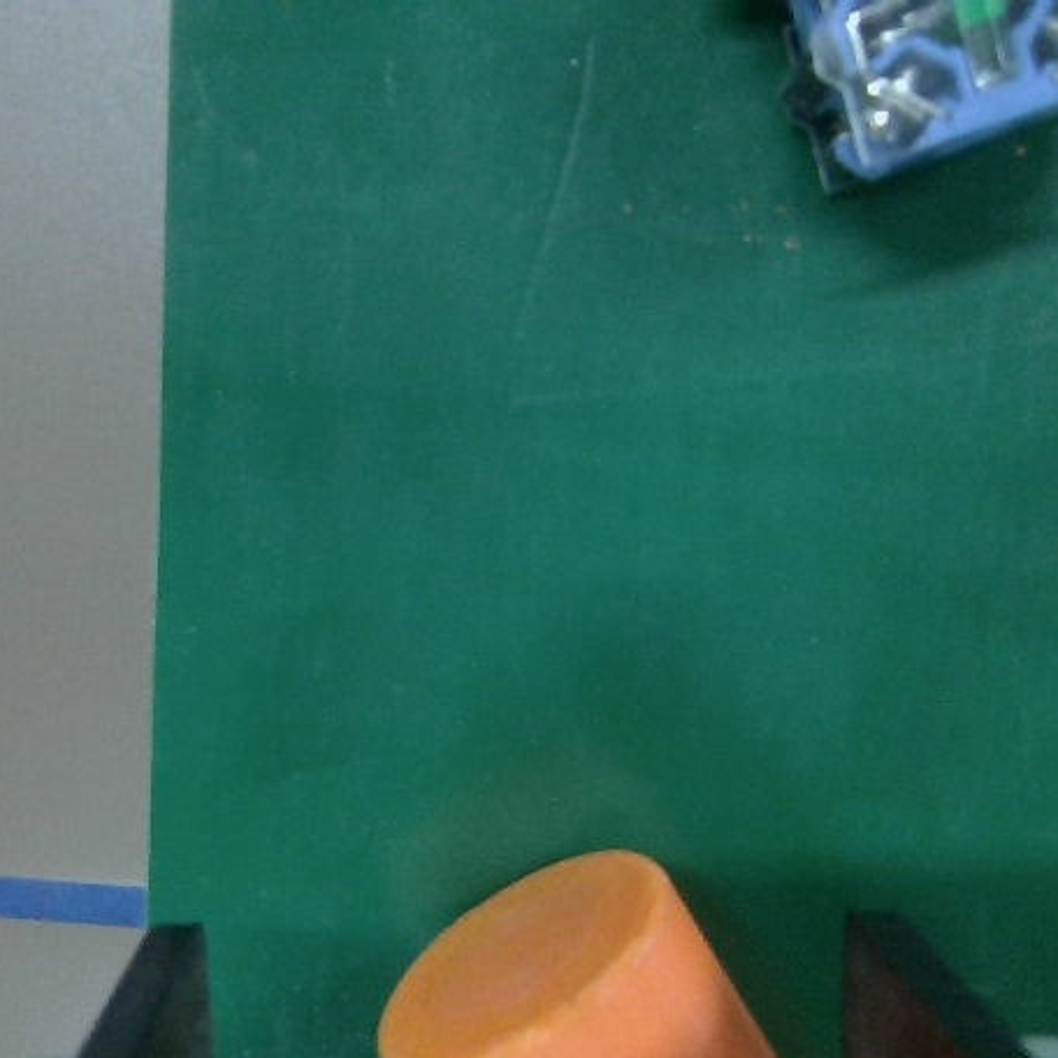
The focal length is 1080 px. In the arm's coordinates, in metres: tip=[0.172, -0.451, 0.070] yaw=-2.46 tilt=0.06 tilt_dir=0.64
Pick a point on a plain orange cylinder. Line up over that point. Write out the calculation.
Plain orange cylinder: at (576, 996)
Spot straight below the gripper: (517, 945)
Offset right in the image ≈ 0.006 m
Offset up in the image ≈ 0.006 m, ignoring height (the point only appears below the landing spot because of the viewpoint)
Image right, in the arm's axes = (cos(yaw), sin(yaw)) = (cos(-2.46), sin(-2.46)) = (-0.777, -0.630)
Image up, in the arm's axes = (-sin(yaw), cos(yaw)) = (0.630, -0.777)
Move = offset right × image right + offset up × image up = 0.006 × (-0.777, -0.630) + 0.006 × (0.630, -0.777) = (-0.001, -0.008) m
Target = tip + move = (0.172, -0.451) + (-0.001, -0.008) = (0.171, -0.459) m
Length of the move = √((-0.001)² + (-0.008)²) = 0.008 m
Already lined up (within 0.02 m)? 0.008 < 0.02, so yes
